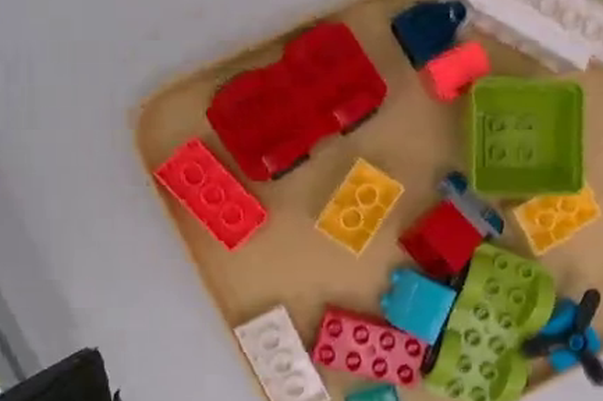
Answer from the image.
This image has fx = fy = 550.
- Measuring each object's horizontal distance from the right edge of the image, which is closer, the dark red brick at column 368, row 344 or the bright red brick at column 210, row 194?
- The dark red brick.
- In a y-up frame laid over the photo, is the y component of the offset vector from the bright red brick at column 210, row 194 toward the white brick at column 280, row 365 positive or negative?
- Negative.
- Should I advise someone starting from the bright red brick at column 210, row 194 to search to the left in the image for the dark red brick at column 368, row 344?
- No.
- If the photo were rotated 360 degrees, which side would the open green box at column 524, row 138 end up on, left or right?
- Right.
